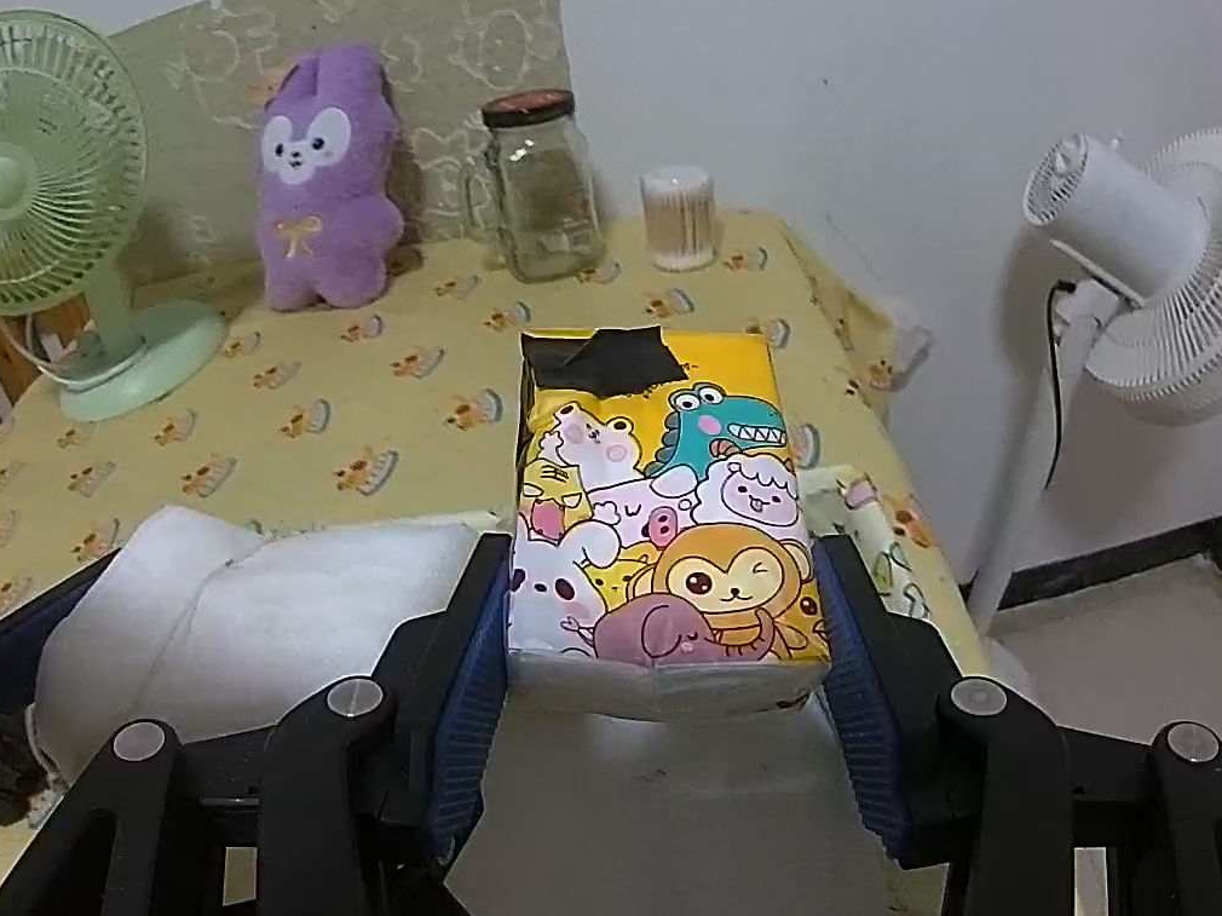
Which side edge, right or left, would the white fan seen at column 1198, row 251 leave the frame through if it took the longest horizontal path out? Left
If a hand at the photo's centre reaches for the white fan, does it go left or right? Right
